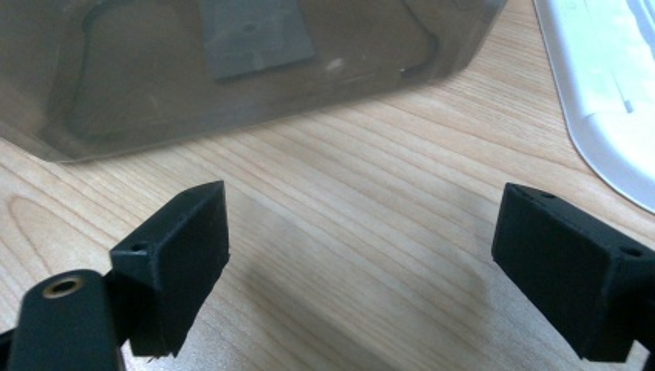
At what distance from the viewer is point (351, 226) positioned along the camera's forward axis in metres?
0.118

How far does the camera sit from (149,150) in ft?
0.452

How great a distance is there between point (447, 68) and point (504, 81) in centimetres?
2.8

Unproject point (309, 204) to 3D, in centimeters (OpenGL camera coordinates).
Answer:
(-0.6, -0.7, -12.3)

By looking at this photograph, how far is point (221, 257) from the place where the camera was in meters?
0.086

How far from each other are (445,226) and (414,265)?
0.018m

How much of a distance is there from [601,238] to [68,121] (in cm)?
15.1

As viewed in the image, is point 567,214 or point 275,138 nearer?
point 567,214

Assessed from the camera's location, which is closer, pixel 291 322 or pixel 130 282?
pixel 130 282

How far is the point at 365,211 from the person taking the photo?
12.0cm

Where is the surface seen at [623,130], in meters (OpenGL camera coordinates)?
(0.104, 0.019, -0.118)

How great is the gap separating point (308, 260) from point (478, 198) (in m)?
0.065

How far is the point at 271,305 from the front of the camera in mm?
106

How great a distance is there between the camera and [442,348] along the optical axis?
9.8 centimetres

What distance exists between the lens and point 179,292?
6.7 centimetres

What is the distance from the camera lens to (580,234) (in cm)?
6.5

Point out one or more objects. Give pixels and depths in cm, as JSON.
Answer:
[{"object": "container", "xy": [255, 64], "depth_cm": 11.2}]

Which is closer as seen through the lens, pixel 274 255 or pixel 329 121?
pixel 274 255
